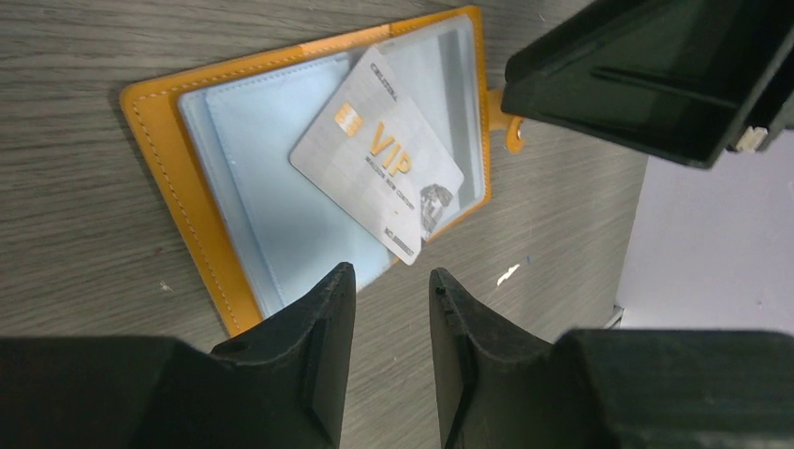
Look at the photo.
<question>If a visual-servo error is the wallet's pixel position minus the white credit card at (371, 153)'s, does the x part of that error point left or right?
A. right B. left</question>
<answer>B</answer>
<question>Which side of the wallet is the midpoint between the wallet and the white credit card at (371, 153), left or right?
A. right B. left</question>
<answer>A</answer>
